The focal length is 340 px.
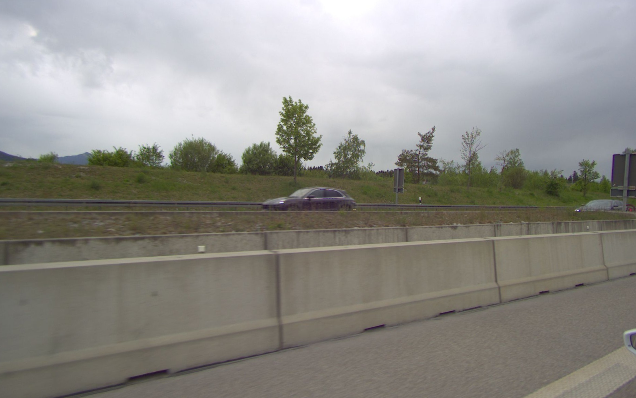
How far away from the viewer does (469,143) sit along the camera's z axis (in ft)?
142

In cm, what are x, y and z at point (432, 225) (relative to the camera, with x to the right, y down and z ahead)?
(303, 66, 889)

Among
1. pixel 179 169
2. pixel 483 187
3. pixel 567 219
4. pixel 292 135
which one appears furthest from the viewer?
pixel 483 187

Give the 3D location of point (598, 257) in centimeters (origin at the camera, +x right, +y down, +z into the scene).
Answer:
(555, 111, 666)

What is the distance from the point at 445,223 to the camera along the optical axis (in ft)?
30.8

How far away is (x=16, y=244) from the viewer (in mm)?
4277

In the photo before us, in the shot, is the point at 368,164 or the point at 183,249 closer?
the point at 183,249

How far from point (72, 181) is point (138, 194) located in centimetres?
384

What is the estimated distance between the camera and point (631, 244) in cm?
754

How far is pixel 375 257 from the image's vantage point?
391 cm

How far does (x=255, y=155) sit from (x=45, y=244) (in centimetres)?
2935

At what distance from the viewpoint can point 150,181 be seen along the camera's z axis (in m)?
23.4

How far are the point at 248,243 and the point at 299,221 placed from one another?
184 centimetres

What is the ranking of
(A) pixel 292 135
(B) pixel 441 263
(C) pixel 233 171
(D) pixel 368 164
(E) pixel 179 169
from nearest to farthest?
(B) pixel 441 263 < (E) pixel 179 169 < (A) pixel 292 135 < (C) pixel 233 171 < (D) pixel 368 164

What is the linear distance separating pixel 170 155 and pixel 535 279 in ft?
105

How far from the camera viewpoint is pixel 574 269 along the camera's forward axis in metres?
6.15

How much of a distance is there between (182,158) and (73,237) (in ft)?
92.7

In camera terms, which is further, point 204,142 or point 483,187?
point 483,187

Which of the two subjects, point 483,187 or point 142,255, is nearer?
point 142,255

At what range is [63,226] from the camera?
205 inches

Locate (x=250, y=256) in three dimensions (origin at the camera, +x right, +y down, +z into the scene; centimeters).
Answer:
(-118, 95, 583)

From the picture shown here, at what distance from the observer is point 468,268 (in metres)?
4.73

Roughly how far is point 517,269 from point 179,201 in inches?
799
